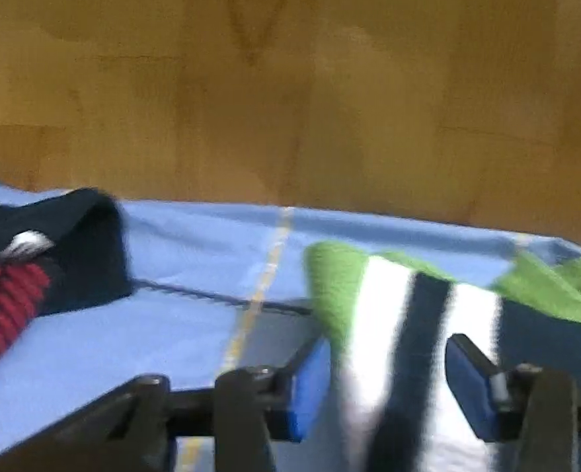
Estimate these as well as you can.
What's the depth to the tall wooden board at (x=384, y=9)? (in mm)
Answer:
about 281 millimeters
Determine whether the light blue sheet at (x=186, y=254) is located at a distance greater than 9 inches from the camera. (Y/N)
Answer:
Y
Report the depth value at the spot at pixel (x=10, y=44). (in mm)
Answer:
about 326 millimeters
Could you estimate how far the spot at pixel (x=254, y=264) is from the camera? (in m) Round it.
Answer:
about 0.29 meters
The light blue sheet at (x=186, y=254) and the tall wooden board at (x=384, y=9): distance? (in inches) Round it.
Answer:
about 7 inches
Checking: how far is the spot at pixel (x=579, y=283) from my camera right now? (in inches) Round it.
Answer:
about 10 inches
